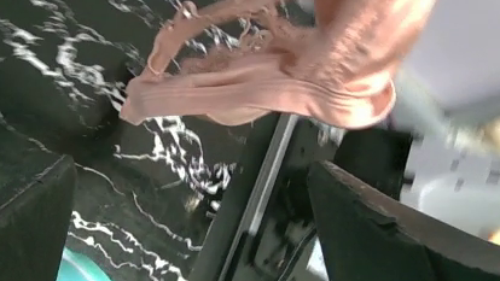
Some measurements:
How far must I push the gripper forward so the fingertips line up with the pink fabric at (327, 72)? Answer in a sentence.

The forward distance from the fingertips along the tool axis to the pink fabric at (327, 72) is 79 millimetres.

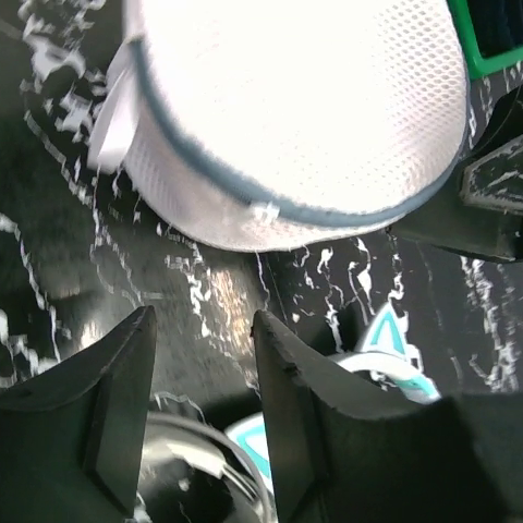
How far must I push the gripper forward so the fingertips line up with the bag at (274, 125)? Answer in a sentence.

The forward distance from the fingertips along the tool axis to the bag at (274, 125) is 57 millimetres.

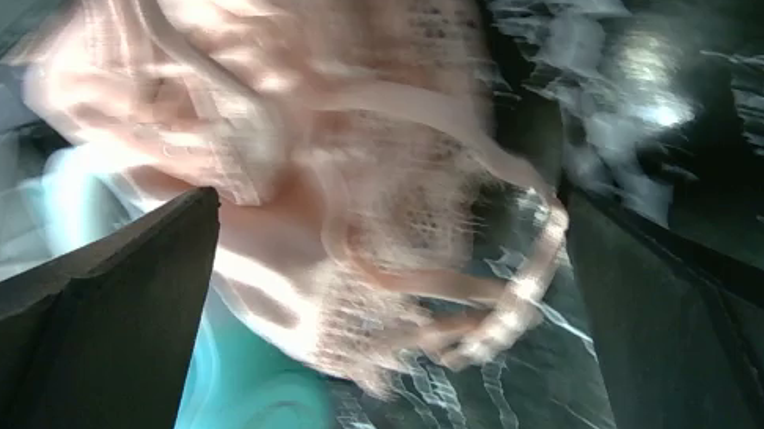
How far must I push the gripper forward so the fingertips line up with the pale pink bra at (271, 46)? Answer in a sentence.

The forward distance from the fingertips along the tool axis to the pale pink bra at (271, 46) is 24 millimetres.

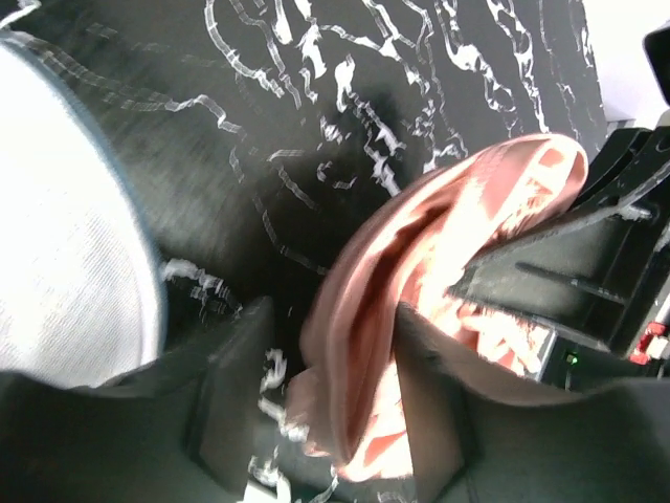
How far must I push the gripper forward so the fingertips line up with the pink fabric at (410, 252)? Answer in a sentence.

The forward distance from the fingertips along the tool axis to the pink fabric at (410, 252) is 7 millimetres.

